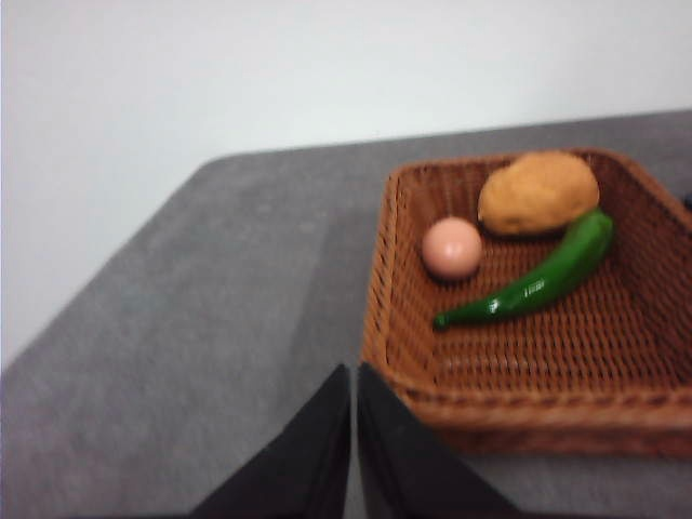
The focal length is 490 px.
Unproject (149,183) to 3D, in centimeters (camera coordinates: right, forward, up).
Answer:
(-31.7, 76.5, 12.0)

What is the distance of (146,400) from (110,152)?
55.5 centimetres

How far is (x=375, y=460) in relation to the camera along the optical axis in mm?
91

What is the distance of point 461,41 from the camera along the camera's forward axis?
25.77 inches

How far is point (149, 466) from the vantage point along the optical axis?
26.4 centimetres

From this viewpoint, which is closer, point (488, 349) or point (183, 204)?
point (488, 349)

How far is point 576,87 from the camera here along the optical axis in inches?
26.85

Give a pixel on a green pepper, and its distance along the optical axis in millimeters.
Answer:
(541, 279), 310 millimeters

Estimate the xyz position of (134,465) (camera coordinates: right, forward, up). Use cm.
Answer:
(-11.8, 26.5, -11.1)

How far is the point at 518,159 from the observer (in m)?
0.386

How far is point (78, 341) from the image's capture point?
1.211 ft

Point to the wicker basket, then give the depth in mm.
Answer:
[402, 358], 251 mm

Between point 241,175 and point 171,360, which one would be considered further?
point 241,175

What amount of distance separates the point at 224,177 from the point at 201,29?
0.197m

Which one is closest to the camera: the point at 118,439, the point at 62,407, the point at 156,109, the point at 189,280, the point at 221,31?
the point at 118,439

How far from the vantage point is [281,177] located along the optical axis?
0.635m

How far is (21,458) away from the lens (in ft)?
0.912

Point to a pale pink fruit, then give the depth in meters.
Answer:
(453, 247), 0.339 meters

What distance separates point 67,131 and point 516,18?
2.134 ft

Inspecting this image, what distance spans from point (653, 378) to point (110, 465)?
297mm

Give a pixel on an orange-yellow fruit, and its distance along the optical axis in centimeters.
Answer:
(537, 194), 36.1 centimeters
